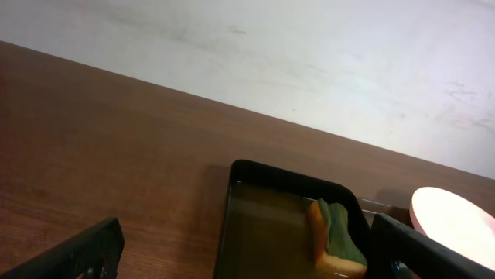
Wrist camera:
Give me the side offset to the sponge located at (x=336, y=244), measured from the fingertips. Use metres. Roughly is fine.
0.11 right
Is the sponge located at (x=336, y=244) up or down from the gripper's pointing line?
down
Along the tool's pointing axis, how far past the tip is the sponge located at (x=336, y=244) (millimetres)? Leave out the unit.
142
